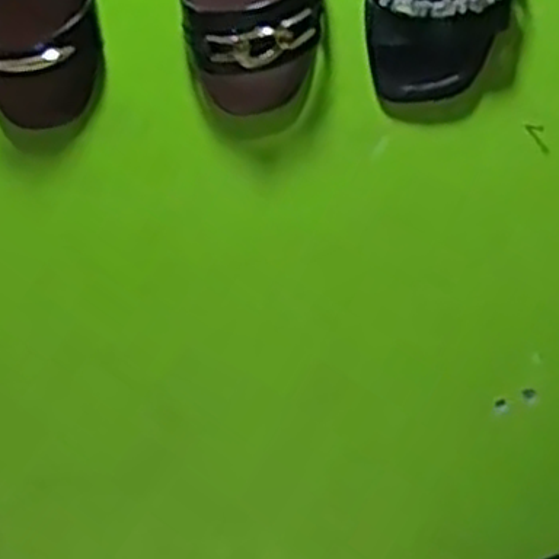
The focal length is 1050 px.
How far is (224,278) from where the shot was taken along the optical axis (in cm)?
85.7

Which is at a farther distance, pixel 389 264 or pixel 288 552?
pixel 288 552

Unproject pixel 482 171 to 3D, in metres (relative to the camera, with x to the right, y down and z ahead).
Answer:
(0.152, -0.082, 0.796)

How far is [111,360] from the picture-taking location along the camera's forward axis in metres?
0.88

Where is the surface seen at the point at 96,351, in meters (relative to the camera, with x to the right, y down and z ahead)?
(-0.152, 0.060, 0.873)

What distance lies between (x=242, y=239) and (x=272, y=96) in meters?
0.14

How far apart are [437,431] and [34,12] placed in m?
0.50

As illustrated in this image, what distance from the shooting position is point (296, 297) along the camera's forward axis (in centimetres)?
86.7

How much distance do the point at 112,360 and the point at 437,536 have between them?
33.3 centimetres

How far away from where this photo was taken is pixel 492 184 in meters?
0.80

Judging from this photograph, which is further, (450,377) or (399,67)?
(450,377)

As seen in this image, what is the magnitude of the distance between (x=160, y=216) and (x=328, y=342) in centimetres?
18.3

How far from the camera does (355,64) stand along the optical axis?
722 mm

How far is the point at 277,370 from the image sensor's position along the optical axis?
903 mm

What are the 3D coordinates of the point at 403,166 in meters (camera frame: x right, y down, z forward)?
(0.093, -0.085, 0.790)

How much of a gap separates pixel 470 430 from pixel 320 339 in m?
0.15

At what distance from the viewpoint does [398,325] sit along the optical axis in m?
0.88

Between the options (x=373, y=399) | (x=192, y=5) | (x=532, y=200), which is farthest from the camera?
(x=373, y=399)

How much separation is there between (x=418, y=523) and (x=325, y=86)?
429 mm

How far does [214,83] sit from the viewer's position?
2.324ft

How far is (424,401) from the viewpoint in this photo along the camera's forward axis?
907 mm

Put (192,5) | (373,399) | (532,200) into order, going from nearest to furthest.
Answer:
(192,5)
(532,200)
(373,399)

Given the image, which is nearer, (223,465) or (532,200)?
(532,200)
